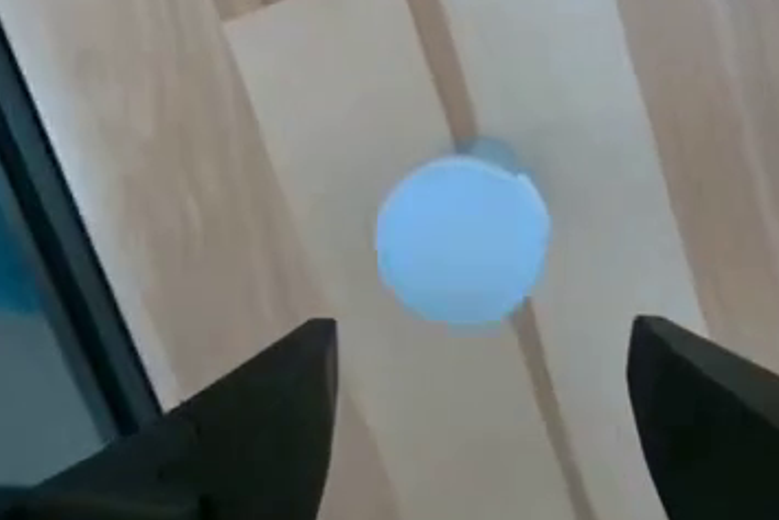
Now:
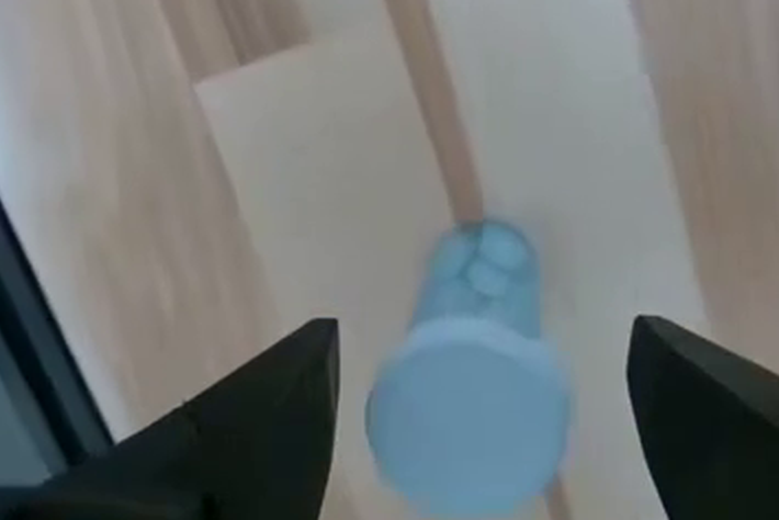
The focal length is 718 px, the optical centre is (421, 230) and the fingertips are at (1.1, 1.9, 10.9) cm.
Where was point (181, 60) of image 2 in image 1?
out of view
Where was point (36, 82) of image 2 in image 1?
[83, 25]
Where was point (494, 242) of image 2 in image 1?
[488, 152]
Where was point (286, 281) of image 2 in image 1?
[305, 204]
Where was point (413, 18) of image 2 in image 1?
out of view
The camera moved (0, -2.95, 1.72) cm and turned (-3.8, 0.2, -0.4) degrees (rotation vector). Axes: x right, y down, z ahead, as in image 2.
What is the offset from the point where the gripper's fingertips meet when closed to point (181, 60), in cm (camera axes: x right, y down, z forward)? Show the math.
In image 1: out of view, so can't triangulate
Depth by eye ≈ 14.4 cm
Right of the camera = (x - centre x) × depth / focal length = (181 - 421) × 14.4 / 718 = -4.8 cm
Down from the camera = (y - centre y) × depth / focal length = (60 - 230) × 14.4 / 718 = -3.4 cm
Offset = (right, down, depth) - fingertips = (-4.8, -3.4, 14.4) - (1.1, 1.9, 10.9) = (-5.9, -5.3, 3.5) cm
Is that point where the fingertips would close? no
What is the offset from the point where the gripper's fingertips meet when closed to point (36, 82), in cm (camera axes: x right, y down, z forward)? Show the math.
In image 1: (83, 25)
Lens distortion: small
Without the rotation = (83, 25) rotated by (3.8, -0.2, 0.4) degrees = (74, -30)
Parallax in y = -30 - 82 = -112 px
Pixels from centre = -30 - 230 = -260 px
Depth = (focal length × move down - pixels from centre × move ahead) / parallax = (718 × (-2.95) - (-260) × 1.72) / (-112) = (-2118.1 - (-447.2)) / (-112) = -1670.9 / (-112) = 14.9 cm
Right of the camera = (x - centre x) × depth / focal length = (36 - 421) × 14.9 / 718 = -8.0 cm
Down from the camera = (y - centre y) × depth / focal length = (82 - 230) × 14.9 / 718 = -3.1 cm
Offset = (right, down, depth) - fingertips = (-8.0, -3.1, 14.9) - (1.1, 1.9, 10.9) = (-9.1, -5.0, 4.0) cm
Is that point where the fingertips would close? no
